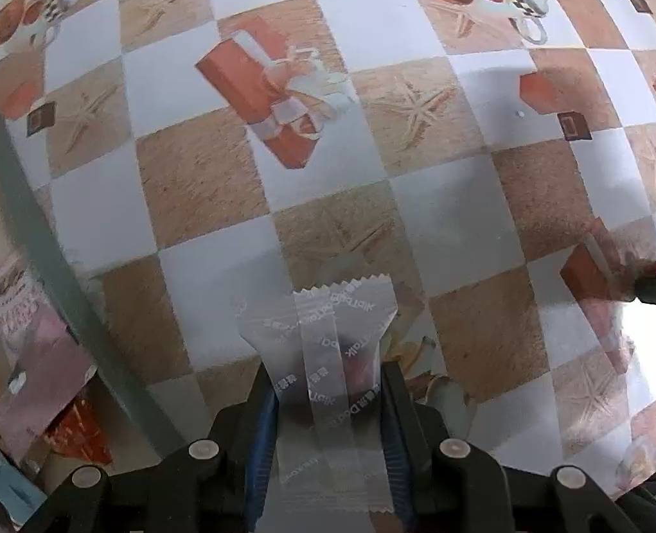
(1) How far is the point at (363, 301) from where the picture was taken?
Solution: 0.109 meters.
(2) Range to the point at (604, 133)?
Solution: 0.216 meters.
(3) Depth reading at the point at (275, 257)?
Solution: 0.200 meters.
